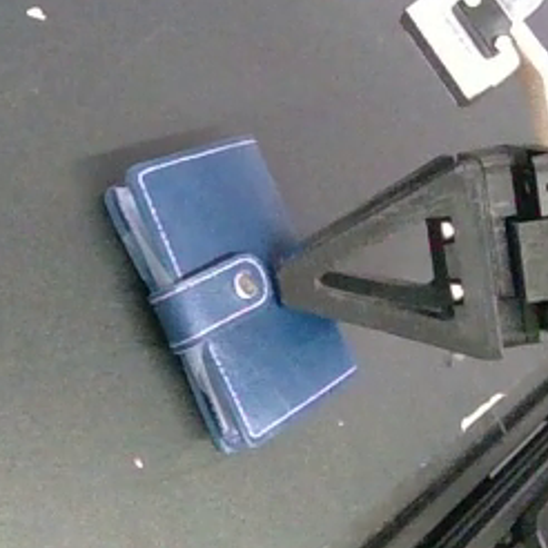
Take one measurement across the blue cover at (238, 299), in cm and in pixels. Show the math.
Actual span ~ 10.1 cm
Opposite edges: (172, 156), (294, 419)
Span in pixels = sqrt((294 - 172)**2 + (419 - 156)**2) = 290 px
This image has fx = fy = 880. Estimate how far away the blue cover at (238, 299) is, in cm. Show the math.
Depth = focal length * actual span / span in pixels = 880 * 10.1 / 290 = 30.6 cm
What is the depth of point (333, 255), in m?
0.303
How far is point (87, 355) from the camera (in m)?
0.284
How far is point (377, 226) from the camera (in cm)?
29.5
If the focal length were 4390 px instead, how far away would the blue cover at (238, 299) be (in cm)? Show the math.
Depth = focal length * actual span / span in pixels = 4390 * 10.1 / 290 = 152.9 cm
